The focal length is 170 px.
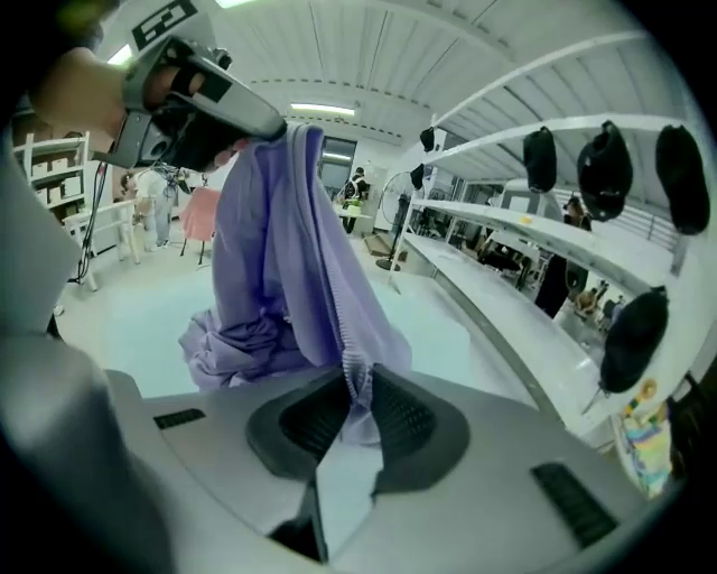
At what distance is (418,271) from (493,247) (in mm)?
1123

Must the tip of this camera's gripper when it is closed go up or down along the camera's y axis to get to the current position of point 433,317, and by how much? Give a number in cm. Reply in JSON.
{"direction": "down", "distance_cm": 3.4}

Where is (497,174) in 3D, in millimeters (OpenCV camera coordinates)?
(1131, -898, 1021)

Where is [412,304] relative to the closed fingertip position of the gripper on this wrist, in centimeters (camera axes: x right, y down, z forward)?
(14.7, 0.4, 33.5)

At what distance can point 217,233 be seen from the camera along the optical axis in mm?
136

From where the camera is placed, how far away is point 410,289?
1.667 meters

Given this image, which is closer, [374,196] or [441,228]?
[374,196]

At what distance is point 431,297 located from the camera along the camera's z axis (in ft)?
5.268

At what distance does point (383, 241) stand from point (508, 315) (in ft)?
10.607

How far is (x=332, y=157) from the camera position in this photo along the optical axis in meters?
3.955

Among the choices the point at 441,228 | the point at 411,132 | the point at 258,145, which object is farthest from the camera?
the point at 441,228

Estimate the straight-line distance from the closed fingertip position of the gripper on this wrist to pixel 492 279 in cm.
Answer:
127.0

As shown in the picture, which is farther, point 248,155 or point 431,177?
point 431,177

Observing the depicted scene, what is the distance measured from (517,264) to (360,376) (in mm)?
2675

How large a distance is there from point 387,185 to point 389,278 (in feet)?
10.407

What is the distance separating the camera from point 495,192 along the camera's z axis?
449.5 centimetres

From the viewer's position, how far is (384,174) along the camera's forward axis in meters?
3.933

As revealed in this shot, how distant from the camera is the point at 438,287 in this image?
1.853 meters

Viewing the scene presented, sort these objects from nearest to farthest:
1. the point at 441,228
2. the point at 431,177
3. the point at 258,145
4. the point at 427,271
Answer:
the point at 258,145, the point at 427,271, the point at 431,177, the point at 441,228

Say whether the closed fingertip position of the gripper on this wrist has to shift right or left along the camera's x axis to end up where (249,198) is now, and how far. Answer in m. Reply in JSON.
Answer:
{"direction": "left", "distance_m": 0.094}

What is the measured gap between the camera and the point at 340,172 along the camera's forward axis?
4136mm

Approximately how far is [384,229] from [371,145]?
2303 millimetres

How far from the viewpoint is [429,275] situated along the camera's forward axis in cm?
220.1

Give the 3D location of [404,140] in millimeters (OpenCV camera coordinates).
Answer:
(1182, -3797, 3651)

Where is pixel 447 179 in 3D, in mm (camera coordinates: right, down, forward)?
(2669, -3175, 4400)

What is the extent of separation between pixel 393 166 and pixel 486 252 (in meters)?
3.527

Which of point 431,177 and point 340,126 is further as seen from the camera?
point 431,177
